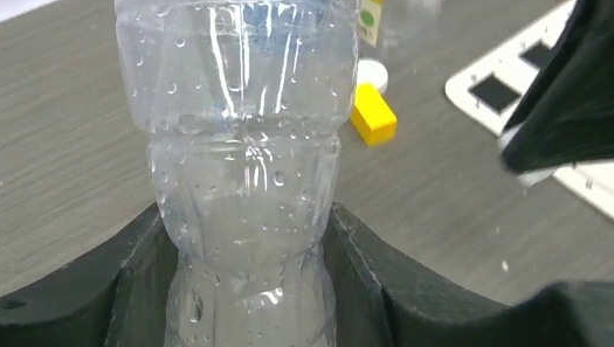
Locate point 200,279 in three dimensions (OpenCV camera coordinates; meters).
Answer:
(-0.024, 0.024, 0.112)

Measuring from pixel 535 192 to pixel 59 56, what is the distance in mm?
470

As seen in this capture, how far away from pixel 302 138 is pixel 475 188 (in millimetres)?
342

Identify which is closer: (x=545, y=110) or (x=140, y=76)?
(x=140, y=76)

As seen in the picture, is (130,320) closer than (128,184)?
Yes

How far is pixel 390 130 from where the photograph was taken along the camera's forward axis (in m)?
0.438

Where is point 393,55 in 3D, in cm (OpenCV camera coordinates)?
(8.2, -11.4, 49.3)

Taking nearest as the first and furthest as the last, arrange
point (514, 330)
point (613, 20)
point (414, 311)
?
point (514, 330), point (414, 311), point (613, 20)

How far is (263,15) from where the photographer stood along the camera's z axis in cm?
10.1

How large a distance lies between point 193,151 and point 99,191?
0.344 m

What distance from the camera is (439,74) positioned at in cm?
49.5

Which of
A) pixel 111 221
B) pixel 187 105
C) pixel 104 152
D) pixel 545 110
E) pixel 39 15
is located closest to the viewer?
pixel 187 105

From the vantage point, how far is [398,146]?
17.49 inches

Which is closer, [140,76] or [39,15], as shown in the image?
[140,76]

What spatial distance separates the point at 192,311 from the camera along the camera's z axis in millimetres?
114

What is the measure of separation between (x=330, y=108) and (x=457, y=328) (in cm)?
6.4

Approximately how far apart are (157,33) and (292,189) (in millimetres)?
43

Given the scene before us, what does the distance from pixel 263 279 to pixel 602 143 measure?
0.201 m

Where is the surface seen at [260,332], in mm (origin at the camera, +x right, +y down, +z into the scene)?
(-11, 36, 116)

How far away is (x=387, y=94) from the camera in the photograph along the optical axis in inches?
18.90

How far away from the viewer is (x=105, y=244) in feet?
0.341

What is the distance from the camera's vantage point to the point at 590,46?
0.228 meters

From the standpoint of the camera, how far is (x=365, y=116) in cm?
43.1
